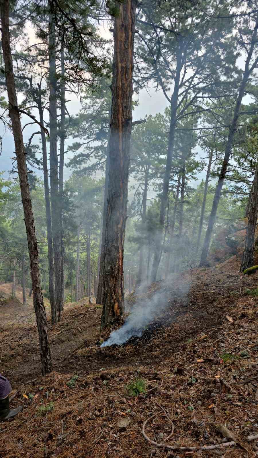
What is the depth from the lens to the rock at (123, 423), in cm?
264.5
